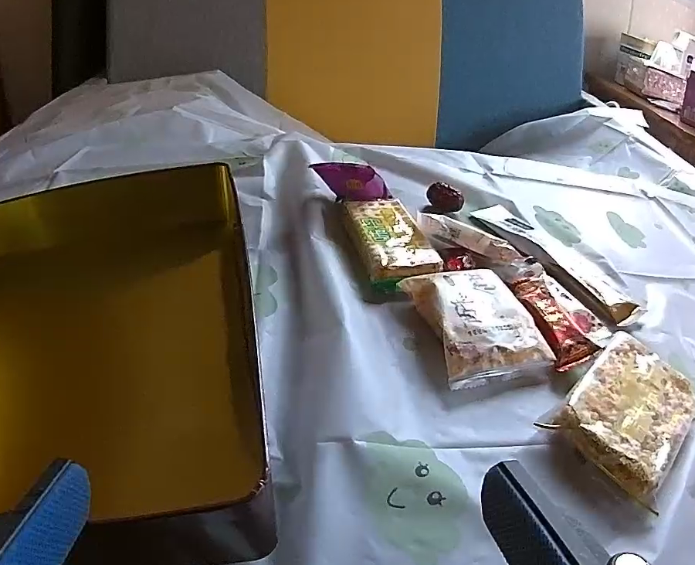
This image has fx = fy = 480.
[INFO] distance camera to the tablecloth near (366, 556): 17 centimeters
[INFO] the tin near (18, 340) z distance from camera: 25 centimeters
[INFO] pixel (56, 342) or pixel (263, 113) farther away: pixel (263, 113)
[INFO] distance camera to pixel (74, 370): 24 centimeters
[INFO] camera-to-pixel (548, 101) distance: 99 centimeters
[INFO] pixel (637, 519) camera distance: 19 centimeters
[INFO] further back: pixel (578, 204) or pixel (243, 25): pixel (243, 25)
